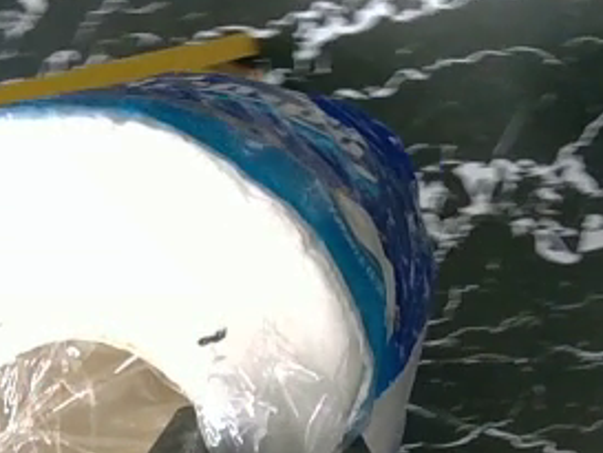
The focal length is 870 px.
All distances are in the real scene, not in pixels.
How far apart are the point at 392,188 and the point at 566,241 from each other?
285mm

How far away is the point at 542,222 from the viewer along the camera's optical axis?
1.423ft

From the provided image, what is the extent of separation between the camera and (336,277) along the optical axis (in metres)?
0.118

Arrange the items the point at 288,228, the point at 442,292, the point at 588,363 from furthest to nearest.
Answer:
the point at 442,292 > the point at 588,363 > the point at 288,228

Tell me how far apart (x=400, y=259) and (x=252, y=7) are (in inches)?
14.34

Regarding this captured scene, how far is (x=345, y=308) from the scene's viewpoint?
0.118 m

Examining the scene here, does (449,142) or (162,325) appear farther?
(449,142)

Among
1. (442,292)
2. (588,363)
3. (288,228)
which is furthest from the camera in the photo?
(442,292)

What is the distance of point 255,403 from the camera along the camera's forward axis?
12.1cm

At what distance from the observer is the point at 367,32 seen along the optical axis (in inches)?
18.05

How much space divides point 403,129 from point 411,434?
0.185 metres

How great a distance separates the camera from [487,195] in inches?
17.57

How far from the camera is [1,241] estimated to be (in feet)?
0.418

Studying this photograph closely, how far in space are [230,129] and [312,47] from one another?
0.358m

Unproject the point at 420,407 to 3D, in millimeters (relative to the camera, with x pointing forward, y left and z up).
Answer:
(509, -71, -108)

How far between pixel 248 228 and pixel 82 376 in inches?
1.58

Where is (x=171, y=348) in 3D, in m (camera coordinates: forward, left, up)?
(0.123, 0.019, -0.018)

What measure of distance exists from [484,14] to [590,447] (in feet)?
0.750

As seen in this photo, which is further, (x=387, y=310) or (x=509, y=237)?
(x=509, y=237)

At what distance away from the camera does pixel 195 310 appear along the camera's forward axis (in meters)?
0.121

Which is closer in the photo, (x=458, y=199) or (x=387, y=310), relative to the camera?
(x=387, y=310)

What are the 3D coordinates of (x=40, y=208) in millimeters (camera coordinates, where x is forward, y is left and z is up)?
(124, 37, 2)

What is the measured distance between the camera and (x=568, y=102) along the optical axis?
410mm
